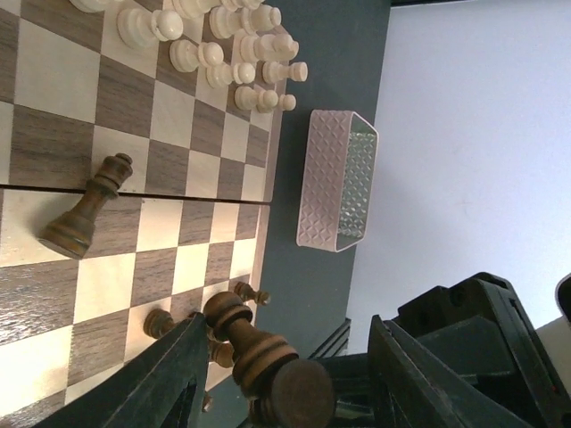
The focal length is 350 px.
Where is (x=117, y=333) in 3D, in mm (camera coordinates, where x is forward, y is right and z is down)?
(176, -86, 60)

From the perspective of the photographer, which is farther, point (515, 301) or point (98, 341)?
point (98, 341)

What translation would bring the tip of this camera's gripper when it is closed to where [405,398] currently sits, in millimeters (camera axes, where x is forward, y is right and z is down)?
(-29, 22, 2)

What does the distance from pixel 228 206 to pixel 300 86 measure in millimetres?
200

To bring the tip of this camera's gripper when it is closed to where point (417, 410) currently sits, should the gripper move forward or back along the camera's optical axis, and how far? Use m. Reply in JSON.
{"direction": "back", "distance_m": 0.035}

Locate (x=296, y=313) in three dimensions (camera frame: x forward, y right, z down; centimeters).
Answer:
(47.9, 1.4, 13.3)

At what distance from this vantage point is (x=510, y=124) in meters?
0.682

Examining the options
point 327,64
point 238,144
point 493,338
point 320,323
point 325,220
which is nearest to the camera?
point 493,338

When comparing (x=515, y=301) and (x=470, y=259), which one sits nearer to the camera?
(x=515, y=301)

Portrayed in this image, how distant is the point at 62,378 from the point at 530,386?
18.1 centimetres

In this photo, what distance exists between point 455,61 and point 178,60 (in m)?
0.725

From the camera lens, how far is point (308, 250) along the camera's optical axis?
1.584 feet

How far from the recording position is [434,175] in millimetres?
736

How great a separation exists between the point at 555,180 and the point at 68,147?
782 millimetres

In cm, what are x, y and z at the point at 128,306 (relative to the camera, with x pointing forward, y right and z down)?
(18.0, -8.2, 4.7)

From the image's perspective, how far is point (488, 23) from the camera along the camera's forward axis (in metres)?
0.704

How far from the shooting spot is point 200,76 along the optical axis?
20.3cm

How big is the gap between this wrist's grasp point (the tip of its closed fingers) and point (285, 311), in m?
0.356

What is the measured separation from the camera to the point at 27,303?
134 millimetres

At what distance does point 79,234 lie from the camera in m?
0.134

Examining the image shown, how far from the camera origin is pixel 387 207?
77.3 cm

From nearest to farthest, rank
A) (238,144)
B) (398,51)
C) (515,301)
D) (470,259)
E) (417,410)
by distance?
1. (417,410)
2. (515,301)
3. (238,144)
4. (470,259)
5. (398,51)

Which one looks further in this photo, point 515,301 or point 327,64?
point 327,64

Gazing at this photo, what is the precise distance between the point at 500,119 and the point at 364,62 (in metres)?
0.312

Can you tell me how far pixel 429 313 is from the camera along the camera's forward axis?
0.504 feet

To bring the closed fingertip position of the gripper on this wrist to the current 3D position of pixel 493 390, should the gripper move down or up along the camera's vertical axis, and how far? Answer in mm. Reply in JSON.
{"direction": "down", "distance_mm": 24}

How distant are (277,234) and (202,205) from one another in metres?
0.175
